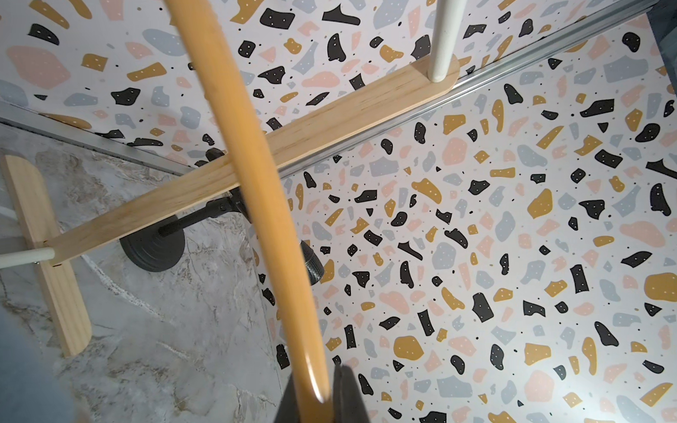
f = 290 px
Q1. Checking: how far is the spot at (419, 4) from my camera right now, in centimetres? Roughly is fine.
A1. 43 centimetres

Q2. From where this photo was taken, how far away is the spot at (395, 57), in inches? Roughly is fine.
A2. 21 inches

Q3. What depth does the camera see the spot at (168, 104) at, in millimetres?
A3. 437 millimetres

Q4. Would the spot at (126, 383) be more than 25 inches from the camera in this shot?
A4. no

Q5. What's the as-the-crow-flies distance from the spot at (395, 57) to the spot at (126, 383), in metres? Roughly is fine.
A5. 0.61 metres

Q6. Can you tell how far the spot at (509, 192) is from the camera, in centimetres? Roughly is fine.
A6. 64 centimetres

